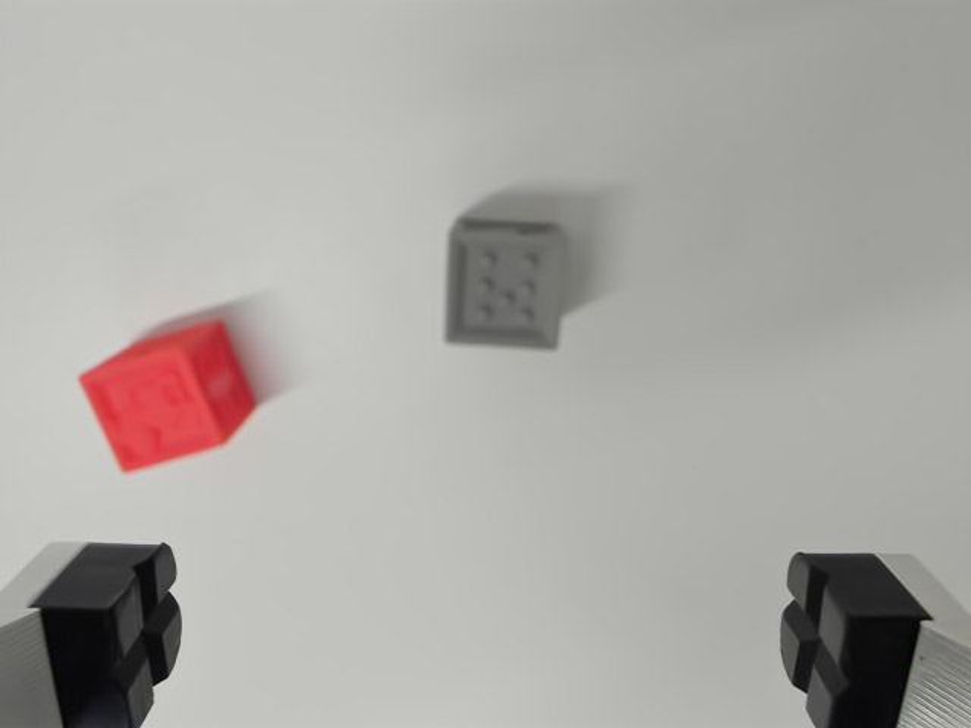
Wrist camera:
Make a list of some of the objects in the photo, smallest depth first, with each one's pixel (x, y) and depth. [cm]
1. gray cube: [505, 284]; 36.1 cm
2. red cube: [169, 396]; 37.8 cm

